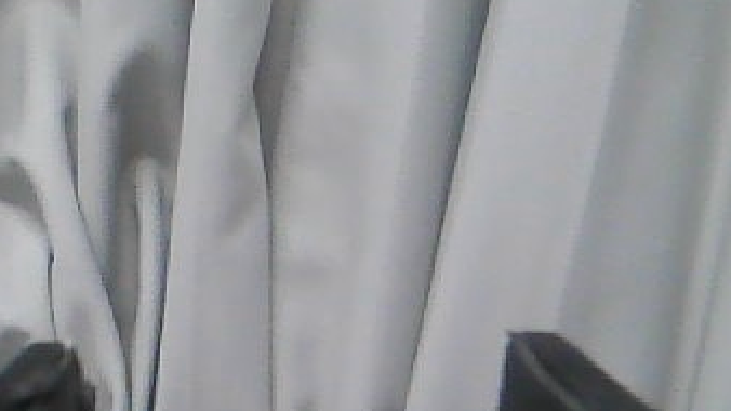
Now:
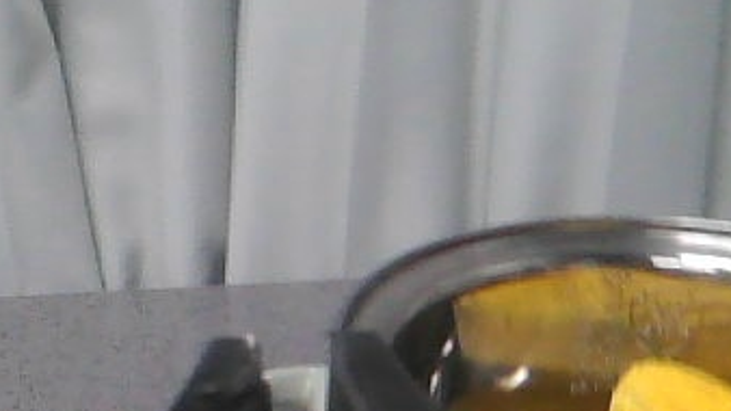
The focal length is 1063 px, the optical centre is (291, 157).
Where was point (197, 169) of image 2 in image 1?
[386, 332]
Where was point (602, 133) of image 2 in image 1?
out of view
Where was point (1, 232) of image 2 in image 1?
[183, 362]
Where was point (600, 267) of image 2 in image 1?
out of view
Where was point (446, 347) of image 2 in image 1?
out of view
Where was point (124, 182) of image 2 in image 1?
[310, 332]
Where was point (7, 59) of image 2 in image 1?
[220, 195]
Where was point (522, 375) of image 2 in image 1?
out of view
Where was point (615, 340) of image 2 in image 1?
out of view
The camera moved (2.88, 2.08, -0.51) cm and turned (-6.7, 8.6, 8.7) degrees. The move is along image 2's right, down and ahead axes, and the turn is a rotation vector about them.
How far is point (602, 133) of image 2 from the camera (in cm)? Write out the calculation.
Same point in image 1: out of view, so can't triangulate
Depth ~ 69.2 cm
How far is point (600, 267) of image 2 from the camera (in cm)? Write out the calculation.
Same point in image 1: out of view, so can't triangulate
Depth ~ 43.3 cm
